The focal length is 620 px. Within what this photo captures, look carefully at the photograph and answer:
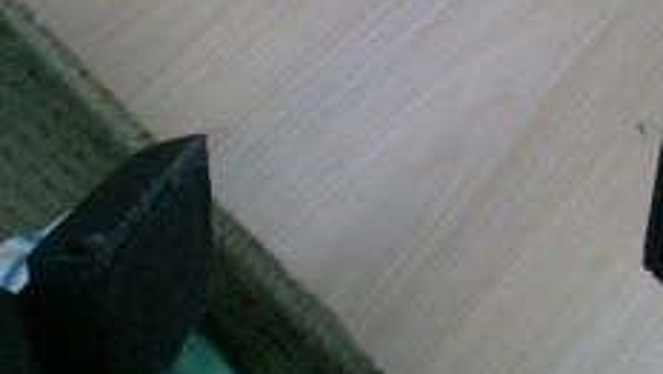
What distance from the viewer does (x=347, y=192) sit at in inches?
10.67

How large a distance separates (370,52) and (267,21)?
0.054 metres

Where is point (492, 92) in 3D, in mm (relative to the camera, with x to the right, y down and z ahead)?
(76, -44, 283)

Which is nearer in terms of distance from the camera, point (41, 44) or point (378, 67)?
point (41, 44)

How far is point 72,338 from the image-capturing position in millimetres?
70

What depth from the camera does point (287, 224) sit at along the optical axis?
0.268m

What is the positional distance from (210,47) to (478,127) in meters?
0.135

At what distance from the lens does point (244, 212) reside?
0.272 metres

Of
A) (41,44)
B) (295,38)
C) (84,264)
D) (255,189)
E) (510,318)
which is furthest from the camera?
(295,38)

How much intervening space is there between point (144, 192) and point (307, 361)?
0.173 m

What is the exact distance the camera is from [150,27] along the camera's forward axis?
1.013 feet

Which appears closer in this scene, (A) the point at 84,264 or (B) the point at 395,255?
(A) the point at 84,264

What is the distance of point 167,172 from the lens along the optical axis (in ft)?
0.281

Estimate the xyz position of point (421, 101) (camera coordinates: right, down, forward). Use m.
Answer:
(0.042, -0.040, 0.284)

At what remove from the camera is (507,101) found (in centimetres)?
28.0

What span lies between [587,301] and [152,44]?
23.0 centimetres

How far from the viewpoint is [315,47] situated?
0.977 ft

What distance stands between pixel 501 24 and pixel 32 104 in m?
0.223

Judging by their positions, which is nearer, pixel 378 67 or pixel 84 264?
pixel 84 264

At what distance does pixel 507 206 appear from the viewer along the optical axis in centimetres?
26.3

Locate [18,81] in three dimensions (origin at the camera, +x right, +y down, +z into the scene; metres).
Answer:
(-0.144, -0.049, 0.294)

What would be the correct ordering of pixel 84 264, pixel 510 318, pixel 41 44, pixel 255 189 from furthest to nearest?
pixel 255 189 → pixel 510 318 → pixel 41 44 → pixel 84 264

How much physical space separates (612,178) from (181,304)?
8.98 inches
